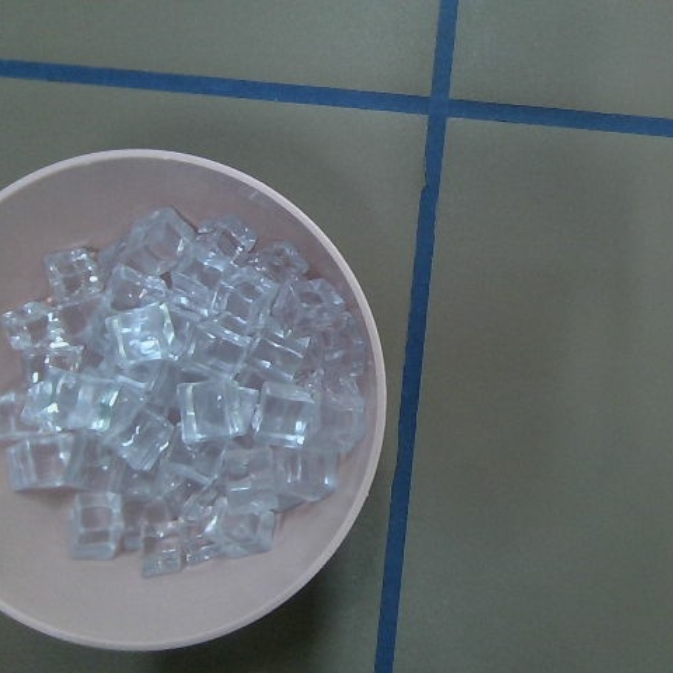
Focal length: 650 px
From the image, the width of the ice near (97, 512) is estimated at 0.024 m.
